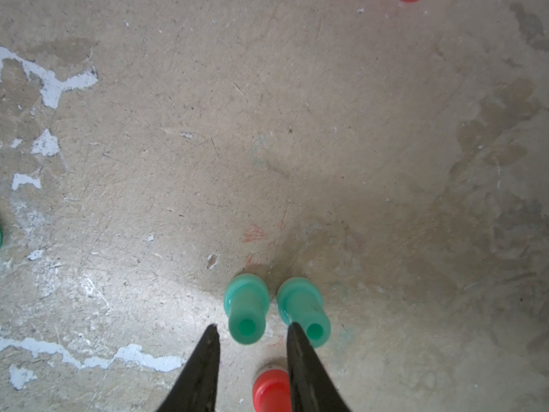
- the surface at column 452, row 24–the surface at column 35, row 376 distance (centimeters): 31.7
- the surface at column 35, row 376 z-depth (centimeters): 12.4
- sensor-to-surface at column 452, row 24 distance (centimeters): 15.1
- the surface at column 436, row 73 depth (from camera) (centimeters): 15.1
- further back: the surface at column 161, row 218 or the surface at column 387, row 177: surface at column 387, row 177
